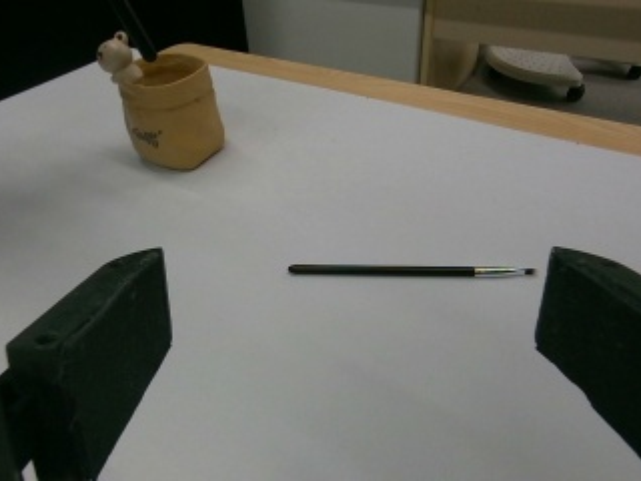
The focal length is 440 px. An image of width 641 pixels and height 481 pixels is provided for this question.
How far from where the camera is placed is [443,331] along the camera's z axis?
239 millimetres

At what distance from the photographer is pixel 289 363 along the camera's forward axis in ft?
0.76

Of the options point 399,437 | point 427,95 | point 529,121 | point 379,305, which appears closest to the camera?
point 399,437

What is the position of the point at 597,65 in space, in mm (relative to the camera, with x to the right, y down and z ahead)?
(1214, -767, 1906)

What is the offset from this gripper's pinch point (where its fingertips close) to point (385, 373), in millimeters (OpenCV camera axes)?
(26, 62, 110)

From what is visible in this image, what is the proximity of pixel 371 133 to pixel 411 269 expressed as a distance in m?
0.18

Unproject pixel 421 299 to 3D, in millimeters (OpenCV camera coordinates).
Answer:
(59, 35, 256)

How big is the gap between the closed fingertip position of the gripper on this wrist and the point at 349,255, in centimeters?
17.5

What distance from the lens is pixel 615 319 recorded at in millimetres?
78

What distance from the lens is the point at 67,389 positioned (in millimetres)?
60

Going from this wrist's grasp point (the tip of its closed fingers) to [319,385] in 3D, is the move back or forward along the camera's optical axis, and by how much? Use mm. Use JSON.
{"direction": "forward", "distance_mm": 107}

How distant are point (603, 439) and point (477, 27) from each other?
142.5 cm

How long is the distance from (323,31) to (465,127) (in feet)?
4.38

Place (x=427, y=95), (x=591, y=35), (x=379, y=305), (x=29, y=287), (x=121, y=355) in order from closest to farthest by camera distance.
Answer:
1. (x=121, y=355)
2. (x=379, y=305)
3. (x=29, y=287)
4. (x=427, y=95)
5. (x=591, y=35)

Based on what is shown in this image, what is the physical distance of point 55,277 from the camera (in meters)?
0.29

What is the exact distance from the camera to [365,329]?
0.799 feet

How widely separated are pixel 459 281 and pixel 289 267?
0.10 meters

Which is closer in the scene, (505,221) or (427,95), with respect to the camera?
(505,221)

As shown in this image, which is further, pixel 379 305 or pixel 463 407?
pixel 379 305

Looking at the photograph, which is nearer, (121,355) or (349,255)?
(121,355)

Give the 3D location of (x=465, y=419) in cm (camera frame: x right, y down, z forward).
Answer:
(6.7, 8.3, 20.2)

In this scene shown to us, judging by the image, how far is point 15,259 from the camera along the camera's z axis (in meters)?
0.31

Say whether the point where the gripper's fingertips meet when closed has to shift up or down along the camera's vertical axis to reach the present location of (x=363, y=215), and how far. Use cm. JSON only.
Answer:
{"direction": "up", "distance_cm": 2.5}

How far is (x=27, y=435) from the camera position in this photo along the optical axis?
0.199 feet

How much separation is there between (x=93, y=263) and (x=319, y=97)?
0.29 metres

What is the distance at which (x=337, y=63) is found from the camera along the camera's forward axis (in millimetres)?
1609

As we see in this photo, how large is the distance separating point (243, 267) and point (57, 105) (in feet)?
1.26
